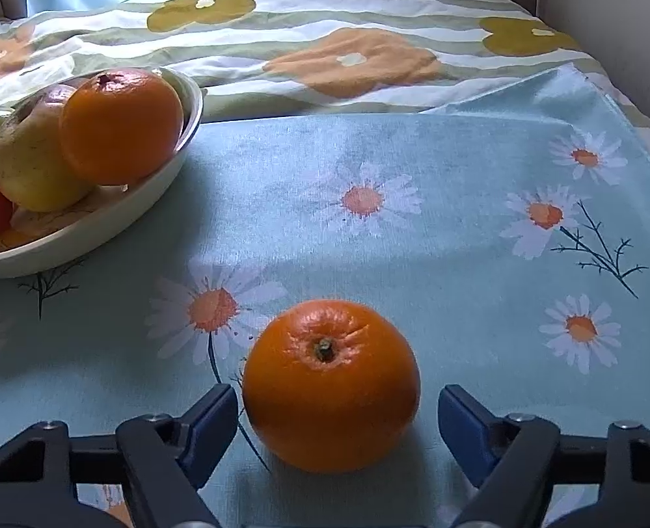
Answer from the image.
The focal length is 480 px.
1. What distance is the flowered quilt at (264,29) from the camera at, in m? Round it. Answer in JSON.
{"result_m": 0.88}
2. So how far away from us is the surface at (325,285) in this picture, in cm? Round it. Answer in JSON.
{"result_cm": 21}
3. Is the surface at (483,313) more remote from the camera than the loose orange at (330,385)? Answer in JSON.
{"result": true}
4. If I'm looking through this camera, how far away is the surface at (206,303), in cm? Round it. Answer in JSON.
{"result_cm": 21}
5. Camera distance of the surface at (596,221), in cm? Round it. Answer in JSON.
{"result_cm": 23}
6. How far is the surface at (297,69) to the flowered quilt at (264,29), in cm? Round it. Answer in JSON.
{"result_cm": 22}
